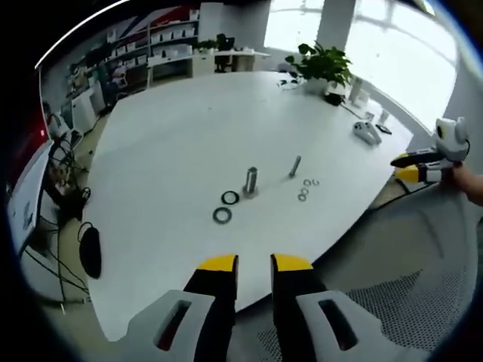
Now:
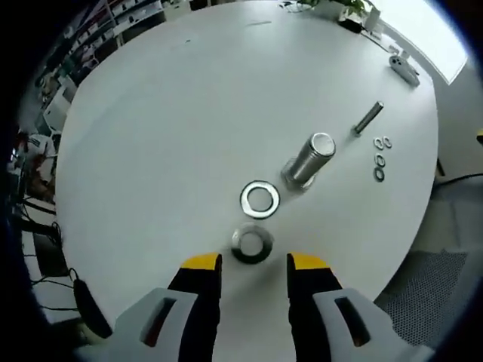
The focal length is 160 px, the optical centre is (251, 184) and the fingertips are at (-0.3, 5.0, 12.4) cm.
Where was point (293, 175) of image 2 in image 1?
[247, 189]
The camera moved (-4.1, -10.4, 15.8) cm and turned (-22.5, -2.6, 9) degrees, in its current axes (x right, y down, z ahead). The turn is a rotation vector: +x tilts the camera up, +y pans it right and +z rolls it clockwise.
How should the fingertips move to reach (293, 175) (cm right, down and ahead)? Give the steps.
Match in image 1: (247, 189)
Lens distortion: small
With the camera's turn undone = (247, 189) rotated by (22.5, 2.6, -9) degrees = (250, 124)
Disparity in y = 124 - 175 = -51 px
Pixels from centre = 124 - 184 = -60 px
Depth = (focal length * move down - pixels from centre * move ahead) / disparity = (160 * (-10.4) - (-60) * 15.8) / (-51) = (-1664 - (-948)) / (-51) = -716 / (-51) = 14.0 cm
Right of the camera = (x - centre x) * depth / focal length = (293 - 251) * 14.0 / 160 = 3.7 cm
Down from the camera = (y - centre y) * depth / focal length = (175 - 184) * 14.0 / 160 = -0.8 cm
From the fingertips = (right, down, depth) - fingertips = (3.7, -0.8, 14.0) - (-0.3, 5.0, 12.4) = (4.0, -5.8, 1.6) cm
Would closing now pinch that exact spot? no
